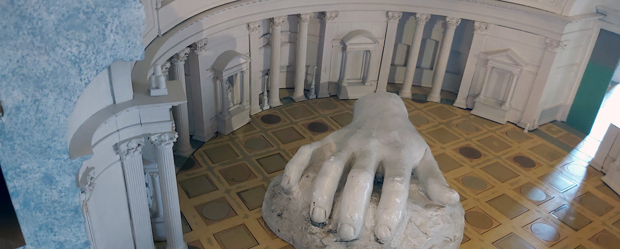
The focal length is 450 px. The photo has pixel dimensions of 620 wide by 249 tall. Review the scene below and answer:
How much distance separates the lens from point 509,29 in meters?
13.2

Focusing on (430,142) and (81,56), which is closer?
(81,56)

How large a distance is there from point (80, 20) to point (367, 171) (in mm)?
4367

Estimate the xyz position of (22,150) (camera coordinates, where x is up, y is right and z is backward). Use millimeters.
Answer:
(-288, -3168, -5004)

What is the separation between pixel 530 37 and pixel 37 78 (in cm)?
1245

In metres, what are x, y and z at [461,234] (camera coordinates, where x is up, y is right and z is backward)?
(-2.04, 2.80, -8.39)

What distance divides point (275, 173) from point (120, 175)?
4.69 meters

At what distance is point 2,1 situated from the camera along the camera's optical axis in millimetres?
4289

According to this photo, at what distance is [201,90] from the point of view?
11141 millimetres

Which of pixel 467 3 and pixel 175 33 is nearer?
pixel 175 33

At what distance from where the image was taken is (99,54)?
199 inches

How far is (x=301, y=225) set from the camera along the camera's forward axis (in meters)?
8.21

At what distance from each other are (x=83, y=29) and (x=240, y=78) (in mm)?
7588

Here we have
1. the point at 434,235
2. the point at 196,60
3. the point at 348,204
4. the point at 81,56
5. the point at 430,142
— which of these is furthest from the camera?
the point at 430,142

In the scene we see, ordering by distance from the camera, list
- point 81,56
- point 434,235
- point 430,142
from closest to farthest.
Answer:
point 81,56 → point 434,235 → point 430,142

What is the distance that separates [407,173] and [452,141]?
5973mm

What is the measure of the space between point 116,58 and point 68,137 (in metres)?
1.07

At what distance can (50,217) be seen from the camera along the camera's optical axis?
5465 millimetres

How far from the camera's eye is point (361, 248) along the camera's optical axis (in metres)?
7.43

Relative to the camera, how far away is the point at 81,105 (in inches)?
214

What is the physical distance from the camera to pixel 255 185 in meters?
10.3

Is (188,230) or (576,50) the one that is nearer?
(188,230)

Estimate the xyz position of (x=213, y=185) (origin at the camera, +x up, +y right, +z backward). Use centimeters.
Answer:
(-138, -218, -1023)
